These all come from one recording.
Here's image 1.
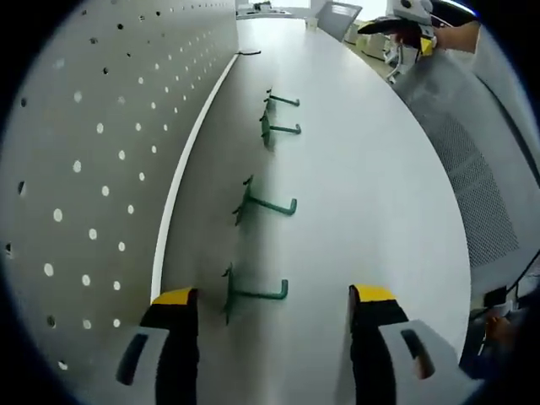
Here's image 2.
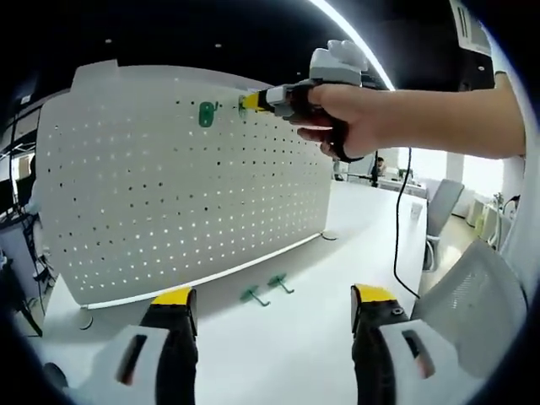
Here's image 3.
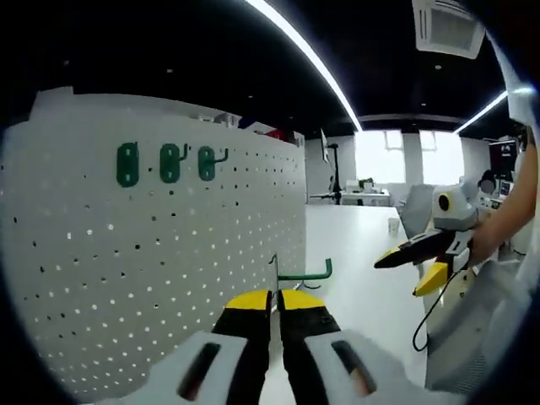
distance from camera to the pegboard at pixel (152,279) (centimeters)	15.5
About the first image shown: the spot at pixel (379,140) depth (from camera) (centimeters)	18.3
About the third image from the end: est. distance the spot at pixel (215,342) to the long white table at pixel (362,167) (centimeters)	20.6
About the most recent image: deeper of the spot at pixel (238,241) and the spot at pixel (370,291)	spot at pixel (370,291)
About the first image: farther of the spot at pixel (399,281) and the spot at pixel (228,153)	spot at pixel (228,153)
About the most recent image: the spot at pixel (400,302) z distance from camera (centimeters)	30.3
